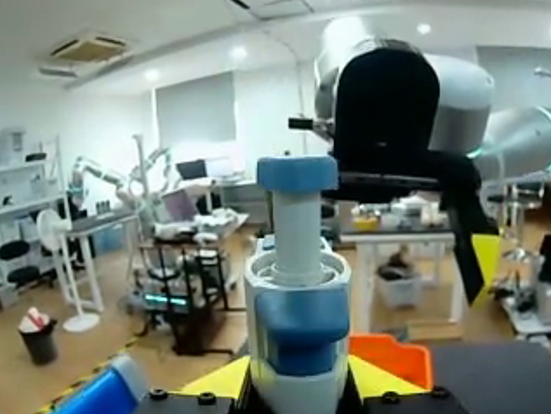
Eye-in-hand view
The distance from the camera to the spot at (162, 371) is 1964 millimeters.
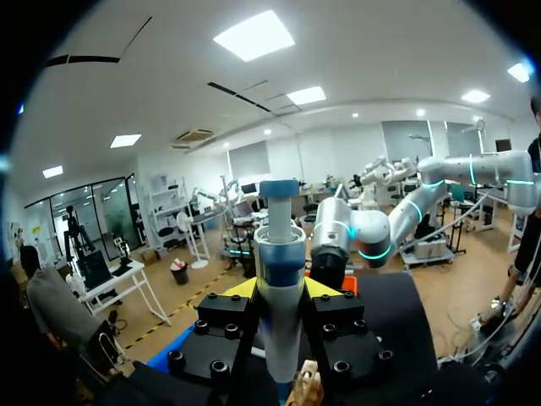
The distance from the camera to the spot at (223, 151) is 5999 millimeters.
